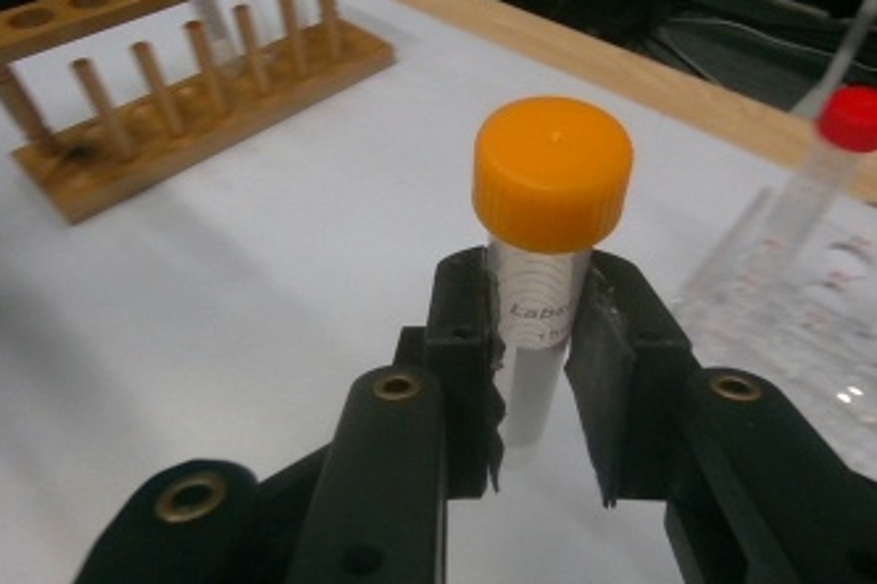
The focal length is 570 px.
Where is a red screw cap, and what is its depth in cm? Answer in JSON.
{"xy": [862, 117], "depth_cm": 17.1}
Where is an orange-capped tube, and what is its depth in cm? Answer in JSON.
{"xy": [551, 167], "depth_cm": 5.9}
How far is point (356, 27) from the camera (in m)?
0.431
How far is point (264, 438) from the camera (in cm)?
23.4
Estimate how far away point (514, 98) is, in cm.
40.2
